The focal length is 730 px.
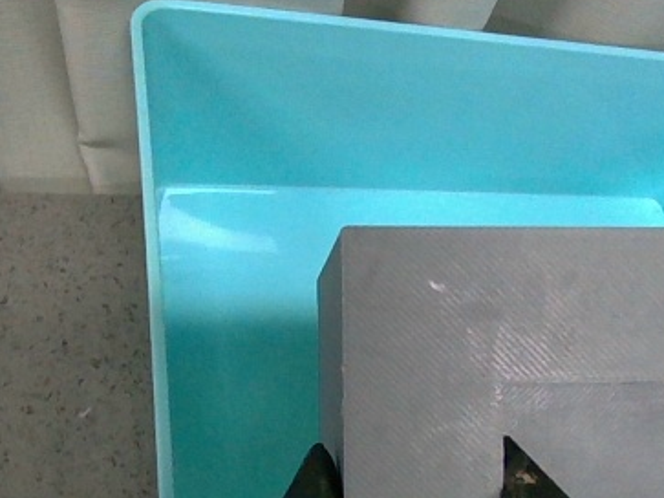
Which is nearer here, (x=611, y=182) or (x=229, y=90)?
(x=229, y=90)

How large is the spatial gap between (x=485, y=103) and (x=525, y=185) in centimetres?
8.2

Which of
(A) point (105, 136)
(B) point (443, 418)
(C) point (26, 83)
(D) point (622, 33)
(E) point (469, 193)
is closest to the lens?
(B) point (443, 418)

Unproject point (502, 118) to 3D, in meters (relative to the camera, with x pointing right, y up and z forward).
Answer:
(0.080, 0.061, 0.354)

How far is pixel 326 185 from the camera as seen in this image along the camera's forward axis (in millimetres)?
375

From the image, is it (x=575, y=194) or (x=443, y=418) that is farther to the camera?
(x=575, y=194)

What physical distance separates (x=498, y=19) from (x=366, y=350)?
0.968 feet

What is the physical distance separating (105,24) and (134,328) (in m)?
0.123

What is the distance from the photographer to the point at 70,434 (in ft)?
0.929

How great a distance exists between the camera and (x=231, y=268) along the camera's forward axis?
33.9 centimetres

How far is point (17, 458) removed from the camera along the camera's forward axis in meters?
0.273

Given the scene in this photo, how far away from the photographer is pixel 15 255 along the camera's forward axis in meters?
0.320

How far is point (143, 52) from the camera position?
25.7 centimetres

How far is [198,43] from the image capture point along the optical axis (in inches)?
11.07

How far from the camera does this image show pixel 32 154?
0.335 meters

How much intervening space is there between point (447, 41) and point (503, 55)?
0.097 feet

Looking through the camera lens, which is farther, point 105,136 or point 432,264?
point 105,136

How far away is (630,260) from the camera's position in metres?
0.093

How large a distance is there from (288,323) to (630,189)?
9.07 inches

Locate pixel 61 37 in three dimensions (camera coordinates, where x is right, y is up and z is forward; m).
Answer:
(-0.098, 0.076, 0.274)

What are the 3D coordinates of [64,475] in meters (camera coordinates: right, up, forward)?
(-0.103, -0.087, 0.274)

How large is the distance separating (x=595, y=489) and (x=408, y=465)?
35 millimetres

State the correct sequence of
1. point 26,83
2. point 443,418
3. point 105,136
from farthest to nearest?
point 105,136, point 26,83, point 443,418
